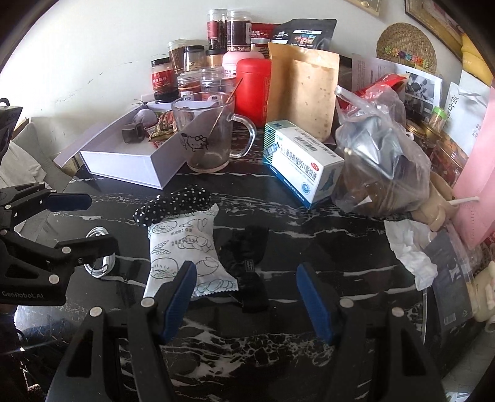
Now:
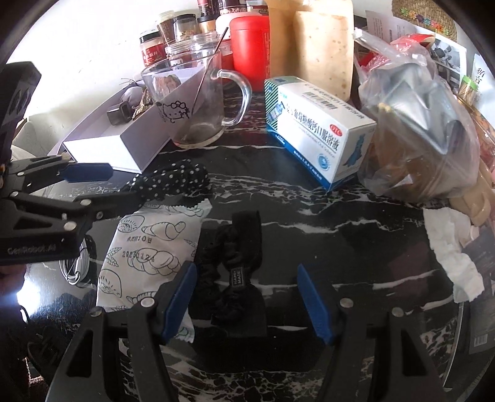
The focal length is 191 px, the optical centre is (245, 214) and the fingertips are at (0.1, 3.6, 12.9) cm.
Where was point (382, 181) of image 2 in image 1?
[348, 201]
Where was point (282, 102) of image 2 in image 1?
[278, 143]
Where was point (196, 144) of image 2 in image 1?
[208, 170]
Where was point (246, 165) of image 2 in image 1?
[247, 189]
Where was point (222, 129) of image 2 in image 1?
[228, 159]
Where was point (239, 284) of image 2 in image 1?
[251, 270]
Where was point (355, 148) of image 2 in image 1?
[328, 178]
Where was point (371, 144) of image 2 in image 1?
[341, 175]
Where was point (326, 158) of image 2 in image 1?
[308, 185]
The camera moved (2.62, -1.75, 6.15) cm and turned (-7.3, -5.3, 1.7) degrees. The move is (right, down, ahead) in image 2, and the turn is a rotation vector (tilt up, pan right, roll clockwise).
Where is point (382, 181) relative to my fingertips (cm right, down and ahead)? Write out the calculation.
In image 1: (348, 201)
Lens distortion: too large to triangulate
Depth by eye ~ 14.6 cm
Right of the camera ~ 13.1 cm
Down from the camera ~ -3.1 cm
Offset = (right, down, depth) - fingertips = (13.1, -3.1, 14.6) - (0.1, 3.6, 12.9) = (13.0, -6.7, 1.7) cm
Is that point where the fingertips would close? no
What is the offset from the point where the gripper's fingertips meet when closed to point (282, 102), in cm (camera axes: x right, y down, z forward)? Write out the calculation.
In image 1: (278, 143)
Lens distortion: too large to triangulate
Depth by eye ~ 16.4 cm
Right of the camera ~ 3.7 cm
Down from the camera ~ -11.1 cm
Offset = (right, down, depth) - fingertips = (3.7, -11.1, 16.4) - (0.1, 3.6, 12.9) = (3.6, -14.7, 3.5) cm
Is that point where the fingertips would close? no
